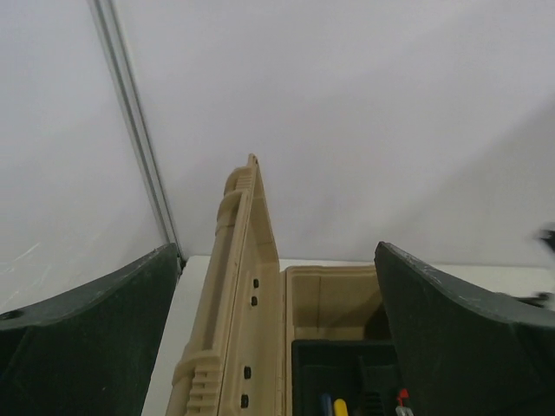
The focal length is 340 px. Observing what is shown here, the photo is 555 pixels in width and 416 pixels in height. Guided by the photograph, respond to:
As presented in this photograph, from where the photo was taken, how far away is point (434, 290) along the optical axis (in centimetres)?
9.1

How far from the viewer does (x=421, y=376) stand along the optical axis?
0.10m

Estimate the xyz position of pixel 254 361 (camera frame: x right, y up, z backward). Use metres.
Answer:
(-0.030, -0.175, -0.391)

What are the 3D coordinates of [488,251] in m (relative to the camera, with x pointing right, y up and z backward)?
(0.517, -0.102, -0.834)

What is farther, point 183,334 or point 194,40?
point 183,334

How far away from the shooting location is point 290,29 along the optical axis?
58.3cm

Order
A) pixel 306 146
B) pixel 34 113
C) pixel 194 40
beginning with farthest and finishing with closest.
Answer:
pixel 306 146 → pixel 194 40 → pixel 34 113

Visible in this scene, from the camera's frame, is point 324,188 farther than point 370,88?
Yes

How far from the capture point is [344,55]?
59.9 cm

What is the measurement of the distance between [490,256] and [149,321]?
36.60 inches

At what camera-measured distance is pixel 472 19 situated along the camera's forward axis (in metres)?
0.55

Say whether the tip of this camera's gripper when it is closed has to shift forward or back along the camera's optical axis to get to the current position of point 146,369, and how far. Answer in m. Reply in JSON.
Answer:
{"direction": "back", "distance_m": 0.035}

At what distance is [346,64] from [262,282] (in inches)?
16.25

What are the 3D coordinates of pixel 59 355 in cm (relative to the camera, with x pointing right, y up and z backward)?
(-4.7, -3.1, -7.1)

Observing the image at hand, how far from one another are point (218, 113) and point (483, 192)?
23.47 inches

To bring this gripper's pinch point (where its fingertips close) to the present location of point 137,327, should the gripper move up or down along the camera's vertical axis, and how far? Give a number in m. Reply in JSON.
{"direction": "down", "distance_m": 0.020}

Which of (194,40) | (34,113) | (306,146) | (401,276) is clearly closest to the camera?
(401,276)

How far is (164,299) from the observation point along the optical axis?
13.2 centimetres

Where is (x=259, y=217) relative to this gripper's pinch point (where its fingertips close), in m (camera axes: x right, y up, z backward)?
(-0.031, 0.006, -0.389)

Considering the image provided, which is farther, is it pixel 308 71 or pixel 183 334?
pixel 183 334

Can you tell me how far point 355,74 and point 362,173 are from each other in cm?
21.1

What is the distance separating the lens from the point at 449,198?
2.473 feet

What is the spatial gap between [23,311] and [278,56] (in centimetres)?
61.4

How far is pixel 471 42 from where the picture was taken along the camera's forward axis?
1.874 feet

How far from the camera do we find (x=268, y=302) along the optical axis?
0.54 m

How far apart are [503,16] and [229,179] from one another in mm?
520

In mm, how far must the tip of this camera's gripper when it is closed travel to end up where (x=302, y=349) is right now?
417
